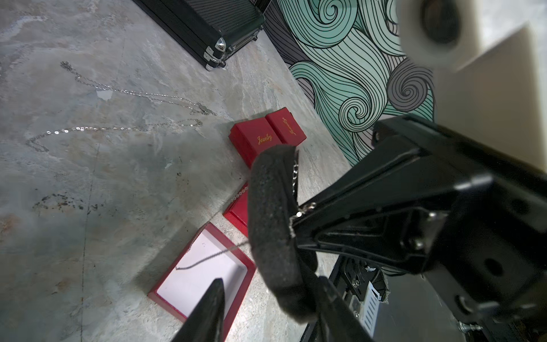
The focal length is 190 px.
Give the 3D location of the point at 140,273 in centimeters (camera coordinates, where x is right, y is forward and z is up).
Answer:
(-12.8, 19.0, -9.2)

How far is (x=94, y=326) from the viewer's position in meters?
0.158

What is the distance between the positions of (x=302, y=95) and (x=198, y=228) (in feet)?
1.738

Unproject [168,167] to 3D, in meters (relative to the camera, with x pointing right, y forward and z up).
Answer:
(-0.134, 0.252, 0.008)

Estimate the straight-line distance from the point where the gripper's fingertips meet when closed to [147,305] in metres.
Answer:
0.161

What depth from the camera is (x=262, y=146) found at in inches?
13.14

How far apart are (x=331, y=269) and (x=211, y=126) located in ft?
1.077

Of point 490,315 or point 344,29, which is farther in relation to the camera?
point 344,29

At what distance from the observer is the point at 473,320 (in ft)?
0.311

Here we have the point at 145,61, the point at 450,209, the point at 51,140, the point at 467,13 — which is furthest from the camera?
the point at 145,61

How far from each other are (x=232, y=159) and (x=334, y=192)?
241 millimetres

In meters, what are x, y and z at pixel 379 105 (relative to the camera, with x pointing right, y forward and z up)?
(0.341, 0.597, 0.203)

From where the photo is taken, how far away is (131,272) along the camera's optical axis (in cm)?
18.6

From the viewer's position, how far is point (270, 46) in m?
0.639

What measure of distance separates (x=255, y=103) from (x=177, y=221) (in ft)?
0.996

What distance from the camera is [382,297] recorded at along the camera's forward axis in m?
0.422

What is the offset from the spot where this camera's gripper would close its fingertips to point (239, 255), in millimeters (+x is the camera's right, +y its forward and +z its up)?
(-40, 156, -49)

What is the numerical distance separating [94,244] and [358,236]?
228 mm

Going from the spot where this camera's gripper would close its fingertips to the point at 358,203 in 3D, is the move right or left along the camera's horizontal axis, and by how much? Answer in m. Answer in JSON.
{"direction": "right", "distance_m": 0.047}

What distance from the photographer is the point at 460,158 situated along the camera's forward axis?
90 mm

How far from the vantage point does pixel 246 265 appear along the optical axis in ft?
0.816

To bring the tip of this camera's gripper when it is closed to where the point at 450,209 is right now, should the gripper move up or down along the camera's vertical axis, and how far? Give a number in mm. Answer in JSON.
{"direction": "up", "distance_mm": 35}

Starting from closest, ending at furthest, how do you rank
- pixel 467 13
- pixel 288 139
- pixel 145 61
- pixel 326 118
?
pixel 467 13
pixel 145 61
pixel 288 139
pixel 326 118

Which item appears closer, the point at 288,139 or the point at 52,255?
the point at 52,255

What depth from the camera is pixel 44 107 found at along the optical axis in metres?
0.198

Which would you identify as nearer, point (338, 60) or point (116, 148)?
point (116, 148)

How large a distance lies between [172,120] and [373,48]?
588mm
